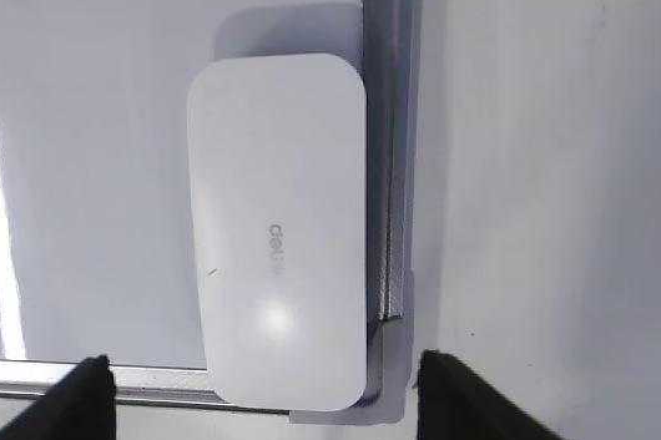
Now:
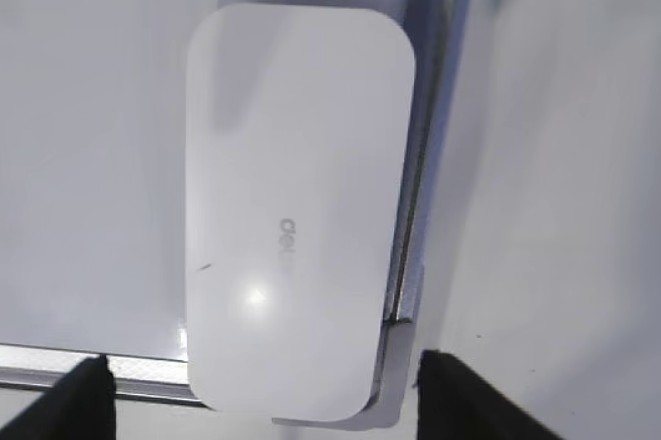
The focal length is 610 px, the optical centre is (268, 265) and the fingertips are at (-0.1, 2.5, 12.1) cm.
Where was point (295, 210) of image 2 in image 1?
[280, 217]
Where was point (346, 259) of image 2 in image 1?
[327, 256]
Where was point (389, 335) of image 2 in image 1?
[383, 332]
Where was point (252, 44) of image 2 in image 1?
[235, 88]
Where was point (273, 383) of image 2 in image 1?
[279, 373]
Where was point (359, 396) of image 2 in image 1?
[355, 383]
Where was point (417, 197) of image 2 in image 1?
[391, 207]
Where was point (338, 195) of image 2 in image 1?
[314, 201]
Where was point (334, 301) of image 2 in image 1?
[322, 293]
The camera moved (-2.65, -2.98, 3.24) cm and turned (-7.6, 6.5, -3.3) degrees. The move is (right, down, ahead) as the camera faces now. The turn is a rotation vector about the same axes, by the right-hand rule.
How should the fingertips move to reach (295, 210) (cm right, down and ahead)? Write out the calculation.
Match in image 1: (280, 217)
Lens distortion: small
With the camera's turn undone = (280, 217) rotated by (7.6, -6.5, 3.3) degrees = (215, 133)
Disparity in x = 215 - 295 = -80 px
Pixels from centre = 215 - 268 = -53 px
Depth = (focal length * move right - pixels from centre * move ahead) / disparity = (610 * (-2.65) - (-53) * 3.24) / (-80) = (-1616.5 - (-171.72)) / (-80) = -1444.78 / (-80) = 18.1 cm
Right of the camera = (x - centre x) * depth / focal length = (295 - 268) * 18.1 / 610 = 0.8 cm
Down from the camera = (y - centre y) * depth / focal length = (210 - 265) * 18.1 / 610 = -1.6 cm
From the fingertips = (right, down, depth) - fingertips = (0.8, -1.6, 18.1) - (-0.1, 2.5, 12.1) = (0.9, -4.1, 6.0) cm
If I closed now, would that point be between the fingertips? no
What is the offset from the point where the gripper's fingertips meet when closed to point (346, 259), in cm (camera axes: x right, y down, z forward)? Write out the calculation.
Match in image 1: (327, 256)
Lens distortion: small
With the camera's turn undone = (327, 256) rotated by (7.6, -6.5, 3.3) degrees = (261, 176)
Disparity in x = 261 - 346 = -85 px
Pixels from centre = 261 - 268 = -7 px
Depth = (focal length * move right - pixels from centre * move ahead) / disparity = (610 * (-2.65) - (-7) * 3.24) / (-85) = (-1616.5 - (-22.68)) / (-85) = -1593.82 / (-85) = 18.8 cm
Right of the camera = (x - centre x) * depth / focal length = (346 - 268) * 18.8 / 610 = 2.4 cm
Down from the camera = (y - centre y) * depth / focal length = (259 - 265) * 18.8 / 610 = -0.2 cm
From the fingertips = (right, down, depth) - fingertips = (2.4, -0.2, 18.8) - (-0.1, 2.5, 12.1) = (2.5, -2.7, 6.7) cm
If I closed now, would that point be between the fingertips? no
